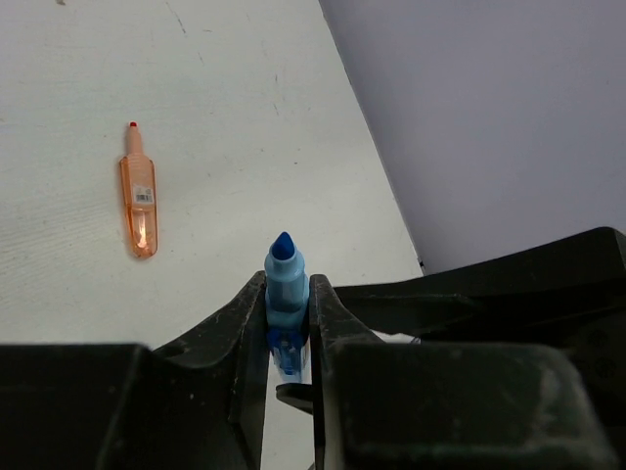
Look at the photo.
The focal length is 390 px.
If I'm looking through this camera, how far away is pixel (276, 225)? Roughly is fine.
About 43 centimeters.
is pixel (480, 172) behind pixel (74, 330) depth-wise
Yep.
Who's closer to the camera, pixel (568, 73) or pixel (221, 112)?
Pixel (221, 112) is closer to the camera.
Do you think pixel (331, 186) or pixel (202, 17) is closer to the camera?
That would be pixel (202, 17).
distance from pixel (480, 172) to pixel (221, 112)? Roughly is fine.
Roughly 40 centimeters in a straight line.
